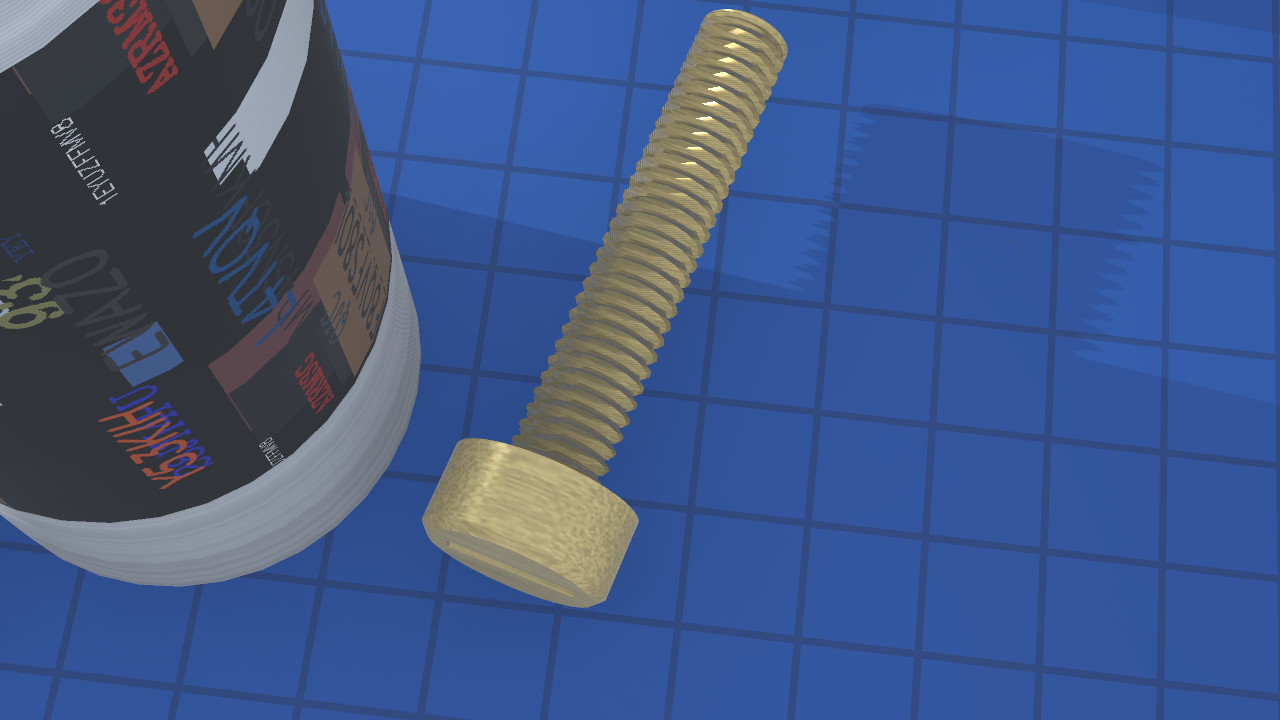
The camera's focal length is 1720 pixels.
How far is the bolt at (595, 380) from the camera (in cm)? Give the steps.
Real span ≈ 10.2 cm
Opposite edges: (502, 583), (762, 19)
Span in the image = √((762 - 502)² + (583 - 19)²) = 621 px
Distance from the camera = focal length × real span / span in the image = 1720 × 10.2 / 621 = 28.3 cm
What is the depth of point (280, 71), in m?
0.175
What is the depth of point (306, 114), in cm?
18.8
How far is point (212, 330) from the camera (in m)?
0.194
